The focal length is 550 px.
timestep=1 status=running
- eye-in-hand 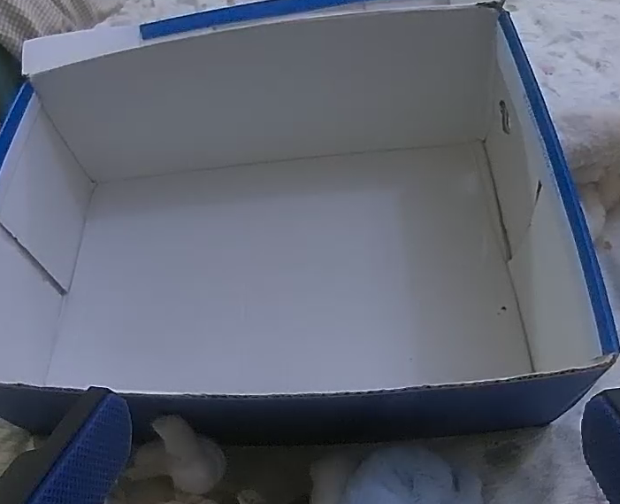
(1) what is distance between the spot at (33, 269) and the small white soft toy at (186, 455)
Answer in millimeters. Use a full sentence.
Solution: The distance of the spot at (33, 269) from the small white soft toy at (186, 455) is about 195 millimeters.
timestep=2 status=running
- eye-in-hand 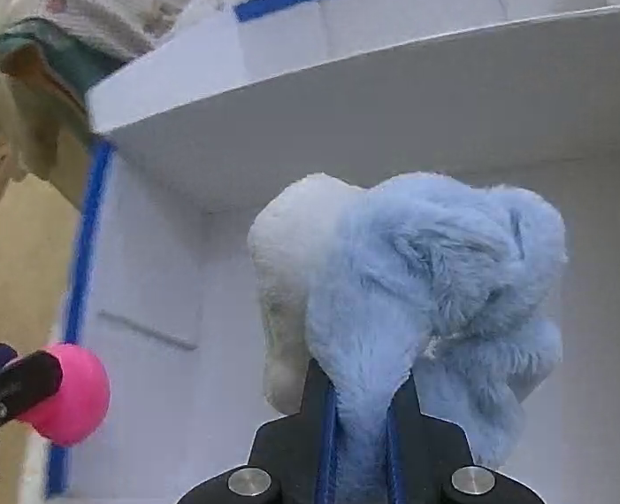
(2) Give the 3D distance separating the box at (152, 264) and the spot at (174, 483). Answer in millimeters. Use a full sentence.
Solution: The 3D distance between the box at (152, 264) and the spot at (174, 483) comes to 153 millimeters.
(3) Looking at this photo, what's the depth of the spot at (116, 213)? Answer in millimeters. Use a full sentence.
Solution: The z-distance from the camera to the spot at (116, 213) is 336 millimeters.
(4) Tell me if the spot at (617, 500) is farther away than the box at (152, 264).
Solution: No
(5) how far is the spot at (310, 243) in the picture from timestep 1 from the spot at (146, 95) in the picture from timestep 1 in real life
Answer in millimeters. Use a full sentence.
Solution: The spot at (146, 95) in the picture from timestep 1 and the spot at (310, 243) in the picture from timestep 1 sit about 159 millimeters from each other.
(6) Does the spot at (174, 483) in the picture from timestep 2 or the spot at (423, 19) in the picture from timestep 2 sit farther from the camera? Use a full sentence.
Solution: Of the two, the spot at (174, 483) in the picture from timestep 2 and the spot at (423, 19) in the picture from timestep 2, the farther is the spot at (423, 19) in the picture from timestep 2.
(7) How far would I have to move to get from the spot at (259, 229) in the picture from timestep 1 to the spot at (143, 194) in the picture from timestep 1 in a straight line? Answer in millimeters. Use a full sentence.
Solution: distance from the spot at (259, 229) in the picture from timestep 1 to the spot at (143, 194) in the picture from timestep 1 is roughly 113 millimeters
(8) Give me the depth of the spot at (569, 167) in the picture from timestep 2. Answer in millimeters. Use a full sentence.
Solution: The distance between the lens and the spot at (569, 167) in the picture from timestep 2 is 307 millimeters.
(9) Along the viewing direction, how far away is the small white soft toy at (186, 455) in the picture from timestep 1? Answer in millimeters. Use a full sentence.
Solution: The small white soft toy at (186, 455) in the picture from timestep 1 appears at a camera distance of 241 millimeters.
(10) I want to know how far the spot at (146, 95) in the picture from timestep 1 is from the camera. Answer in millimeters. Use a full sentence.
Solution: The distance between the lens and the spot at (146, 95) in the picture from timestep 1 is 369 millimeters.
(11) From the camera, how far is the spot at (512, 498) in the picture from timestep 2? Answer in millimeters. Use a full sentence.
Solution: From the lens, the spot at (512, 498) in the picture from timestep 2 is about 74 millimeters away.
